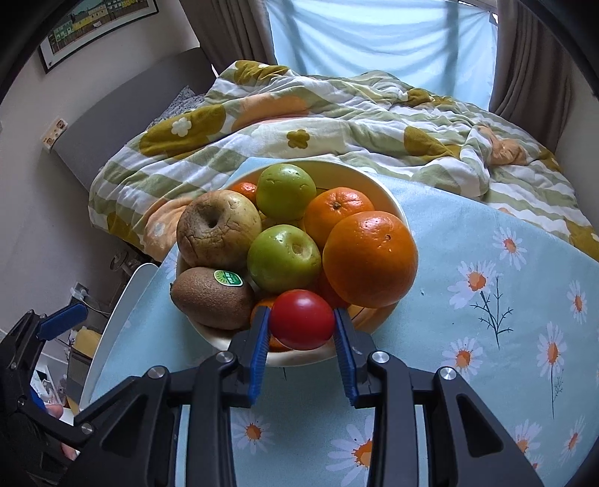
> how far away is the kiwi from the camera in this shot
In centimeters, please. No need to be exact. Answer in JSON.
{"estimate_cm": 14}
> How much is the distance from the cream bowl @ column 391, row 204 to the small red fruit @ column 301, row 318 (centimeters)? No need to be exact. Answer in JSON.
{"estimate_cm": 13}
> Measure the width of the small red fruit from the image. In centimeters, please. No need to be exact. Answer in JSON.
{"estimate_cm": 3}
> which is nearer, the wrinkled brown apple or the small red fruit
Answer in JSON.
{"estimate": "small red fruit"}
